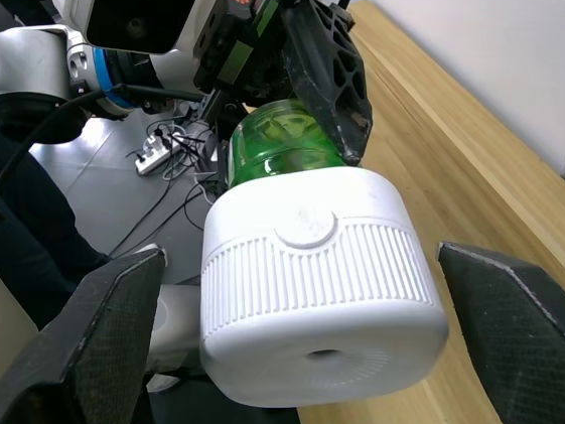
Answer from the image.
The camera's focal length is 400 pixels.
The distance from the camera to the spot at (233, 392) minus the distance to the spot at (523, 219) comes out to -26 cm.
